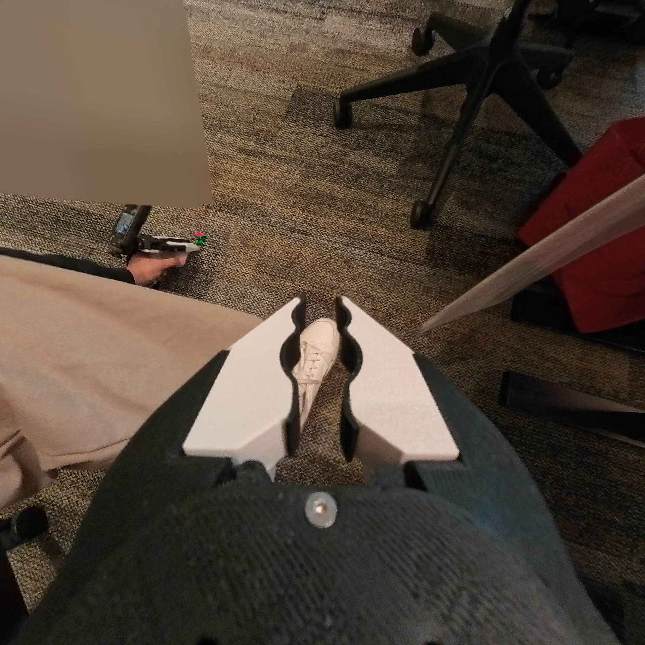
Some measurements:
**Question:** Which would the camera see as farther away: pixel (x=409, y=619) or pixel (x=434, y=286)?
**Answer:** Out of pixel (x=409, y=619) and pixel (x=434, y=286), the one further from the camera is pixel (x=434, y=286).

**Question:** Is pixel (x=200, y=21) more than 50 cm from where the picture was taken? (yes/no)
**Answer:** Yes

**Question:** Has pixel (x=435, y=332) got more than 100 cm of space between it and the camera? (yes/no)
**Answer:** No

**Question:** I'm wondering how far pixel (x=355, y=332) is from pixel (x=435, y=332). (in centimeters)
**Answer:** The Euclidean distance from pixel (x=435, y=332) to pixel (x=355, y=332) measures 60.1 cm.

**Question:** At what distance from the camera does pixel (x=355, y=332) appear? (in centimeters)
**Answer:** From the viewpoint of this photo, pixel (x=355, y=332) is 10.4 cm away.

